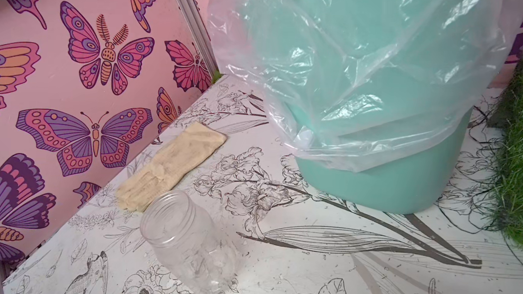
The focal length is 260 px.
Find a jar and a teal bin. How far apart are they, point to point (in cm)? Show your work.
Jar: at (192, 248), depth ≈ 28.0 cm
Teal bin: at (398, 187), depth ≈ 27.6 cm
Gap in the image plane ≈ 22.7 cm
Depth gap = 28.0 - 27.6 = 0.4 cm
Straight-line distance = √(gap in the image plane² + depth gap²) = √(22.7² + 0.4²) = 22.7 cm
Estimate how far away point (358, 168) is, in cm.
25.4
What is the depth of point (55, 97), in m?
0.585
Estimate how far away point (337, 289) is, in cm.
28.8
